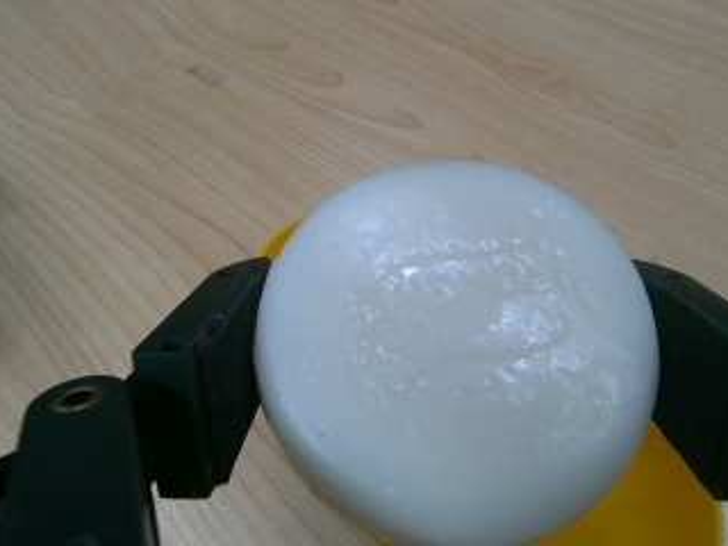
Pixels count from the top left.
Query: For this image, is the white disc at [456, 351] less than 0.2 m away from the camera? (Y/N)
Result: Y
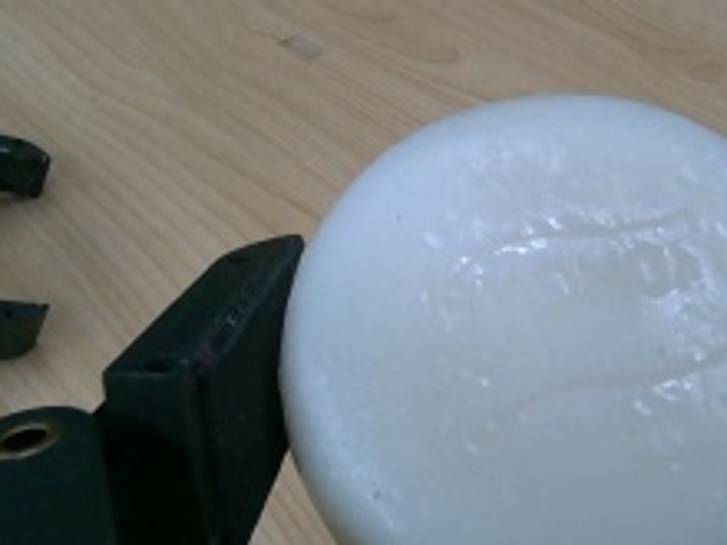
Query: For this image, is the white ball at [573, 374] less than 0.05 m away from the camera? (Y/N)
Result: N
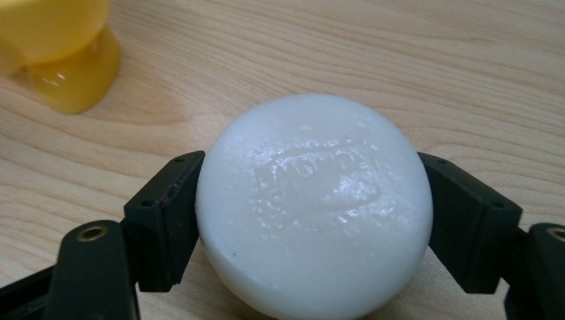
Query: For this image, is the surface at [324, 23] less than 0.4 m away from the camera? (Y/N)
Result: Y
